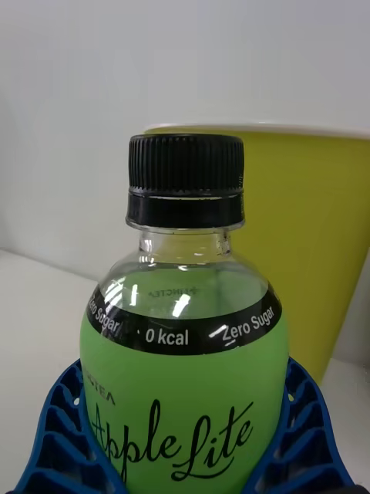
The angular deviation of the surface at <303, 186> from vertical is 9°.
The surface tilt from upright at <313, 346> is 7°.
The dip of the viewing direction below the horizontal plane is 14°.
